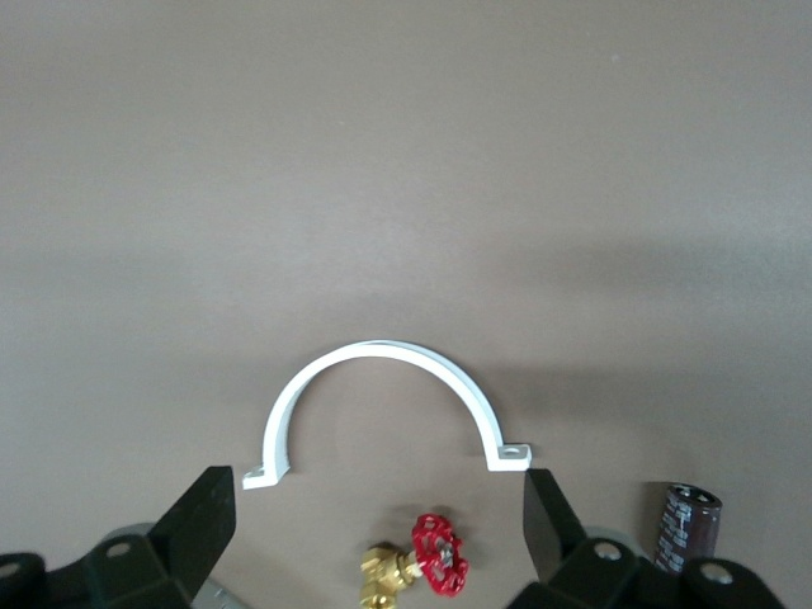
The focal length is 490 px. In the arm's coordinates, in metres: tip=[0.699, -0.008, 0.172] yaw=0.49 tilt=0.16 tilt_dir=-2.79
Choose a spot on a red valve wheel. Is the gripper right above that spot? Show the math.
Red valve wheel: pixel (444, 567)
Going straight down, the gripper lands at: (437, 382)
Error right in the picture ≈ 0.007 m
Error up in the picture ≈ -0.109 m
Picture right, in the arm's axes = (cos(yaw), sin(yaw)) = (cos(0.49), sin(0.49)) = (0.882, 0.471)
Picture up, in the arm's axes = (-sin(yaw), cos(yaw)) = (-0.471, 0.882)
Move = error right × picture right + error up × picture up = 0.007 × (0.882, 0.471) + (-0.109) × (-0.471, 0.882) = (0.058, -0.093) m
New position = tip + move = (0.699, -0.008) + (0.058, -0.093) = (0.757, -0.101) m
Length of the move = √(0.058² + (-0.093)²) = 0.110 m
Lined up (within 0.02 m)? 0.110 ≥ 0.02, so no
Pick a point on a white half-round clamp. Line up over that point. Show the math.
White half-round clamp: pixel (511, 457)
Going straight down, the gripper lands at: (437, 382)
Error right in the picture ≈ 0.050 m
Error up in the picture ≈ -0.042 m
Picture right, in the arm's axes = (cos(yaw), sin(yaw)) = (cos(0.49), sin(0.49)) = (0.882, 0.471)
Picture up, in the arm's axes = (-sin(yaw), cos(yaw)) = (-0.471, 0.882)
Move = error right × picture right + error up × picture up = 0.050 × (0.882, 0.471) + (-0.042) × (-0.471, 0.882) = (0.064, -0.013) m
New position = tip + move = (0.699, -0.008) + (0.064, -0.013) = (0.763, -0.021) m
Length of the move = √(0.064² + (-0.013)²) = 0.065 m
Lined up before moving (within 0.02 m)? 0.065 ≥ 0.02, so no
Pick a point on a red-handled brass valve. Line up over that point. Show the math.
Red-handled brass valve: pixel (390, 570)
Going straight down, the gripper lands at: (437, 382)
Error right in the picture ≈ -0.031 m
Error up in the picture ≈ -0.124 m
Picture right, in the arm's axes = (cos(yaw), sin(yaw)) = (cos(0.49), sin(0.49)) = (0.882, 0.471)
Picture up, in the arm's axes = (-sin(yaw), cos(yaw)) = (-0.471, 0.882)
Move = error right × picture right + error up × picture up = -0.031 × (0.882, 0.471) + (-0.124) × (-0.471, 0.882) = (0.031, -0.124) m
New position = tip + move = (0.699, -0.008) + (0.031, -0.124) = (0.730, -0.132) m
Length of the move = √(0.031² + (-0.124)²) = 0.128 m
Lined up before moving (within 0.02 m)? 0.128 ≥ 0.02, so no
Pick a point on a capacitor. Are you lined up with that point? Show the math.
Capacitor: pixel (692, 513)
Going straight down, the gripper lands at: (437, 382)
Error right in the picture ≈ 0.156 m
Error up in the picture ≈ -0.071 m
Picture right, in the arm's axes = (cos(yaw), sin(yaw)) = (cos(0.49), sin(0.49)) = (0.882, 0.471)
Picture up, in the arm's axes = (-sin(yaw), cos(yaw)) = (-0.471, 0.882)
Move = error right × picture right + error up × picture up = 0.156 × (0.882, 0.471) + (-0.071) × (-0.471, 0.882) = (0.171, 0.011) m
New position = tip + move = (0.699, -0.008) + (0.171, 0.011) = (0.870, 0.003) m
Length of the move = √(0.171² + 0.011²) = 0.171 m
Lined up (within 0.02 m)? 0.171 ≥ 0.02, so no
